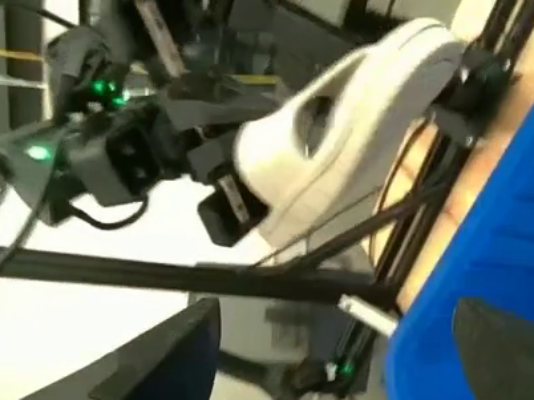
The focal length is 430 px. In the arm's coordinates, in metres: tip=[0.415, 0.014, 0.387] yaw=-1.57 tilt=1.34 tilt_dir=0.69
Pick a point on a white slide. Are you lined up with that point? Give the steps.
White slide: at (381, 85)
Going straight down, the gripper lands: right of the picture
Offset right in the picture ≈ -0.044 m
Offset up in the picture ≈ 0.144 m
Picture right, in the arm's axes = (cos(yaw), sin(yaw)) = (cos(-1.57), sin(-1.57)) = (0.001, -1.000)
Picture up, in the arm's axes = (-sin(yaw), cos(yaw)) = (1.000, 0.001)
Move = offset right · picture right + offset up · picture up = -0.044 · (0.001, -1.000) + 0.144 · (1.000, 0.001) = (0.144, 0.044) m
Target = tip + move = (0.415, 0.014) + (0.144, 0.044) = (0.559, 0.058) m
Distance to move = √(0.144² + 0.044²) = 0.151 m
Lined up (within 0.02 m)? 0.151 ≥ 0.02, so no
